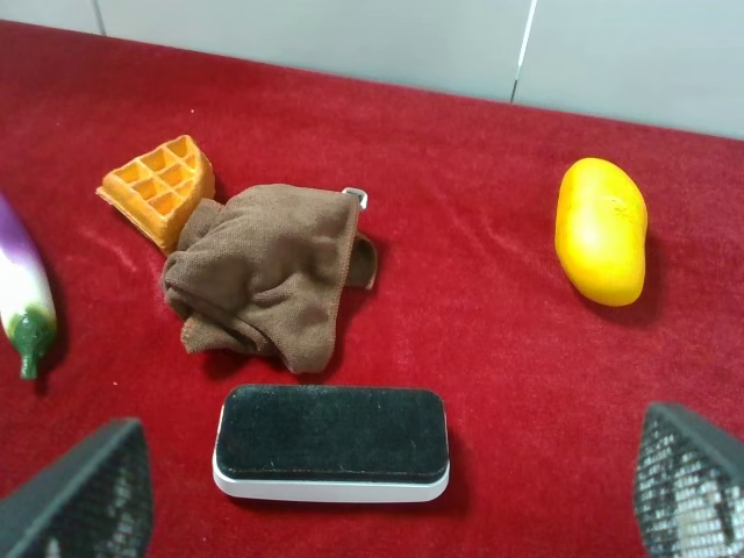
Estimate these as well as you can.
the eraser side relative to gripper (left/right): Left
